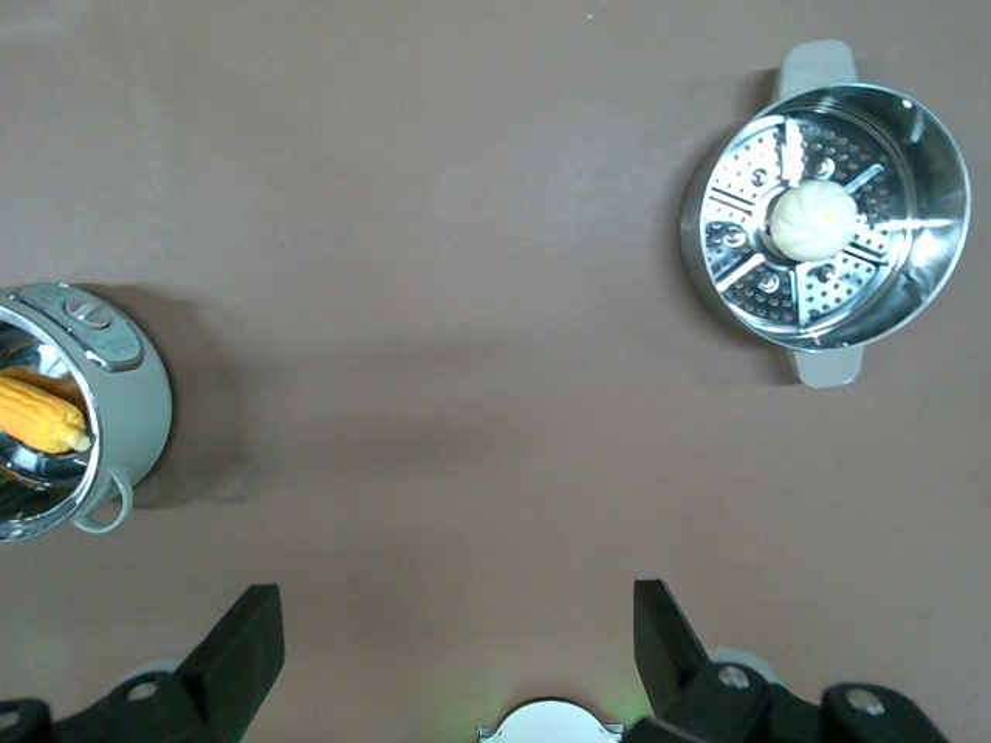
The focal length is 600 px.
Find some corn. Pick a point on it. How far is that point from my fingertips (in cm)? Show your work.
Where the fingertips would meet: pixel (459, 592), depth ≈ 16.4 cm
Corn: pixel (39, 418), depth ≈ 56.2 cm
Ahead = object depth - fingertip depth = 56.2 - 16.4 = 39.8 cm
Right of the fingertips ≈ -42.5 cm
Down from the fingertips ≈ -1.7 cm
Distance = √(ahead² + right² + down²) = √(39.8² + (-42.5)² + (-1.7)²) = 58.3 cm
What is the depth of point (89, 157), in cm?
63.0
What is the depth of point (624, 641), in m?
0.71
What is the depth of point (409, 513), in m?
0.69
